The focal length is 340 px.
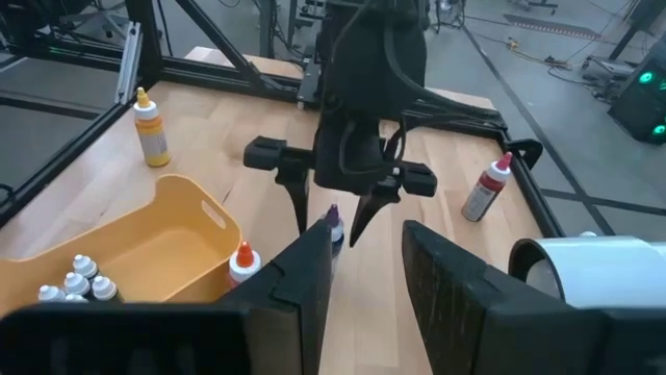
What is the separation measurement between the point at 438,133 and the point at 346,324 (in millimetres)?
465

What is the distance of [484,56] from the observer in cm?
371.5

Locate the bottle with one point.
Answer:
[333,221]

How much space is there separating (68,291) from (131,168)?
0.23 metres

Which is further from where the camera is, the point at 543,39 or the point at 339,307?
the point at 543,39

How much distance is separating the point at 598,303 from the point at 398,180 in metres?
0.19

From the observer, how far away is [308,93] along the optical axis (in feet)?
2.23

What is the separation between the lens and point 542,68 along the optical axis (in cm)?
370.1

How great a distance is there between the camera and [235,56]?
64.2 centimetres

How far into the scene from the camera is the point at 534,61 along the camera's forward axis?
12.570 feet

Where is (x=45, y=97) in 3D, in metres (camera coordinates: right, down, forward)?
(-1.576, -0.492, 1.832)

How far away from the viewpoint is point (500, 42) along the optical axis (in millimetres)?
4132

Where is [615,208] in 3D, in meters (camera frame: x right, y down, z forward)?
(1.712, 0.131, 2.021)

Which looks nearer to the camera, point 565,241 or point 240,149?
point 565,241

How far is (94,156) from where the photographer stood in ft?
1.63

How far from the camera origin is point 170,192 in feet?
1.28

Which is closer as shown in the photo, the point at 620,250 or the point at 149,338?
the point at 149,338

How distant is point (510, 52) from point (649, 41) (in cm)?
127.4
